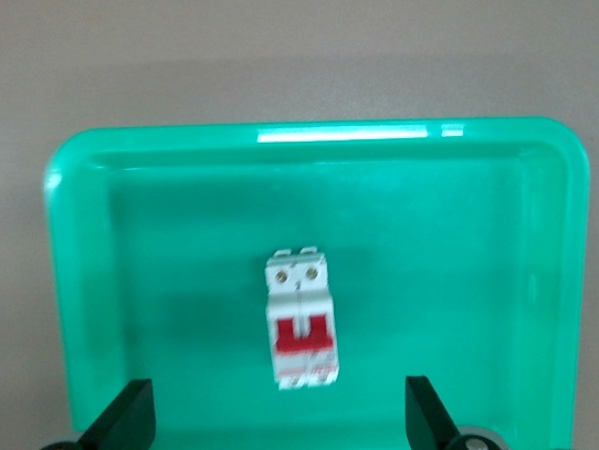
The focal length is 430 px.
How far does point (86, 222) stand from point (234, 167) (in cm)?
10.1

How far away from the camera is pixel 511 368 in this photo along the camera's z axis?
0.993 ft

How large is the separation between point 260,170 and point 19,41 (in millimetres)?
172

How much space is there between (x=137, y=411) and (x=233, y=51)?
0.723 ft

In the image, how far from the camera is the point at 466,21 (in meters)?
0.273

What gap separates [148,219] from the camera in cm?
28.9

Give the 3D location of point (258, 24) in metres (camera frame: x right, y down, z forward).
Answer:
(-0.026, -0.127, 0.273)

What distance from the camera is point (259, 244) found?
292 mm

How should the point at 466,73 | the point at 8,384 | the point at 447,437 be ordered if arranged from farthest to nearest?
the point at 8,384 → the point at 466,73 → the point at 447,437

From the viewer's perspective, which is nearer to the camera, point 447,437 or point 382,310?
point 447,437

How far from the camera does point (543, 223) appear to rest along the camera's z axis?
27.7 centimetres

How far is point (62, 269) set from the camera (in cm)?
27.2

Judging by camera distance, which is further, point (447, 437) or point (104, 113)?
point (104, 113)

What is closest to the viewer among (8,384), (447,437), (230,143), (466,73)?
(447,437)

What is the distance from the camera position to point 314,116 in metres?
0.281

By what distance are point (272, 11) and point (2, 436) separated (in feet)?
1.156

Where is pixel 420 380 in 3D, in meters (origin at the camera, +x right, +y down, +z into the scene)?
(0.040, 0.052, 0.140)

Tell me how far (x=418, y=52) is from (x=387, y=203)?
10.0 centimetres

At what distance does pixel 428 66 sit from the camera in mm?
277

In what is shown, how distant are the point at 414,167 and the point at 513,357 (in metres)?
0.155

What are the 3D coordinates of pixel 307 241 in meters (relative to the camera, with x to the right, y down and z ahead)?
(0.006, 0.011, 0.292)

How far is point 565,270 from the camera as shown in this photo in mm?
265
